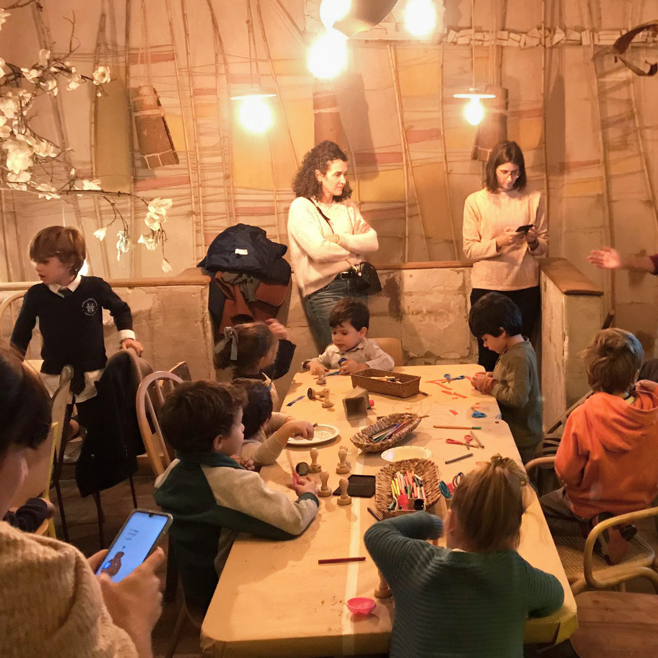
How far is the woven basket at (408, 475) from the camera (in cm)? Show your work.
Endpoints: (374, 494), (441, 494)
True size ≈ 18.8 cm
Size in the image = 441 - 374 = 67 px
Focal length ≈ 710 px
Distance from the camera = focal length * true size / size in the image = 710 * 18.8 / 67 = 199.2 cm
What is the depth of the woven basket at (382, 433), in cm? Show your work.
Endpoints: (358, 448), (417, 415)
True size ≈ 22.7 cm
Size in the image = sqrt((417 - 358)^2 + (448 - 415)^2) = 68 px
Distance from the camera = focal length * true size / size in the image = 710 * 22.7 / 68 = 237.0 cm
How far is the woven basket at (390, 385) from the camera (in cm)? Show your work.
Endpoints: (351, 377), (419, 389)
True size ≈ 29.1 cm
Size in the image = sqrt((419 - 351)^2 + (389 - 377)^2) = 69 px
Distance from the camera = focal length * true size / size in the image = 710 * 29.1 / 69 = 299.4 cm
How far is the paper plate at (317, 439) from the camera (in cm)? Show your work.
Endpoints: (286, 444), (338, 429)
True size ≈ 18.7 cm
Size in the image = sqrt((338 - 286)^2 + (444 - 429)^2) = 54 px
Distance from the camera = focal length * true size / size in the image = 710 * 18.7 / 54 = 245.9 cm
